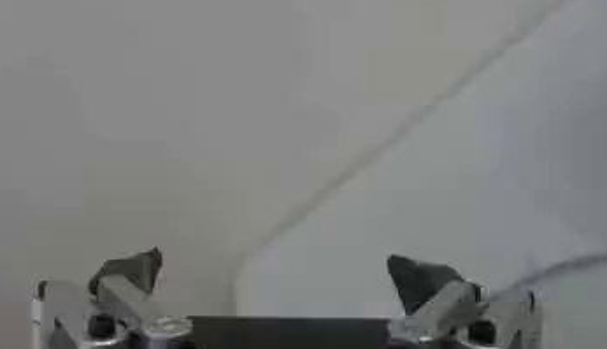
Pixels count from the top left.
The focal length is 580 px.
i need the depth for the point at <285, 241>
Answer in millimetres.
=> 672 mm.
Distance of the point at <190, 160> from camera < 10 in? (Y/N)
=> N.
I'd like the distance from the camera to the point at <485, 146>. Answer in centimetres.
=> 54.5 cm.
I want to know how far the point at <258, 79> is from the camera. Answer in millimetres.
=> 614 mm.
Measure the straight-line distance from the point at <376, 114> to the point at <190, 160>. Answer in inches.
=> 8.4 in.
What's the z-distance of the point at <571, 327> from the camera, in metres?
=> 0.360 m.
